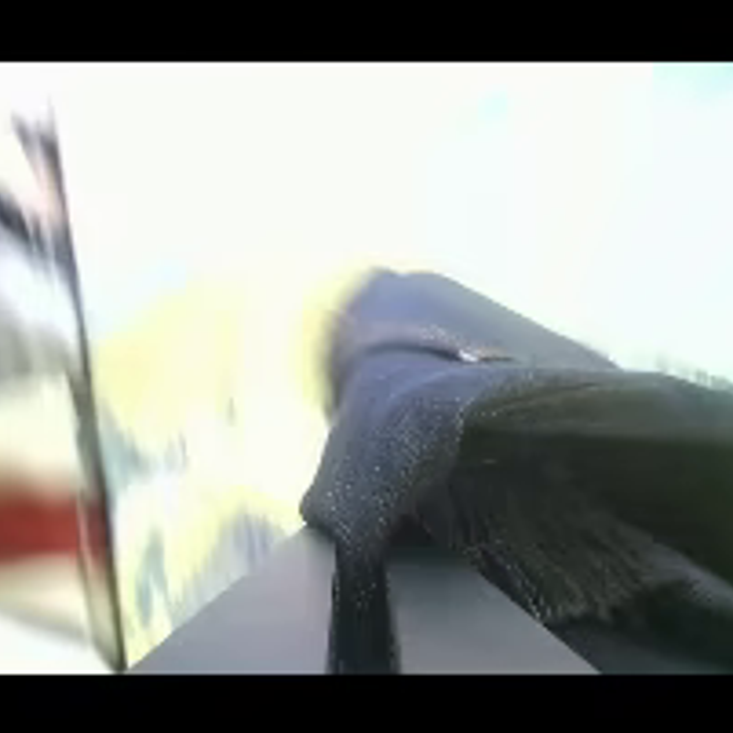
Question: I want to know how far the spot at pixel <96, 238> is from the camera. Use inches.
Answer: 35.5 in

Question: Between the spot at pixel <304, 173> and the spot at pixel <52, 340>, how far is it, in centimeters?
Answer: 35.3 cm

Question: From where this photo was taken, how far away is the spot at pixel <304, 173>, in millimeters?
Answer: 709 mm

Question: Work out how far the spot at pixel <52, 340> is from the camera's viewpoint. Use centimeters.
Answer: 89.2 cm

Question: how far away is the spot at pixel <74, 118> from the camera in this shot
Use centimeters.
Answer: 94.0 cm

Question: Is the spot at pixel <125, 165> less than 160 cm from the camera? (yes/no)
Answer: yes

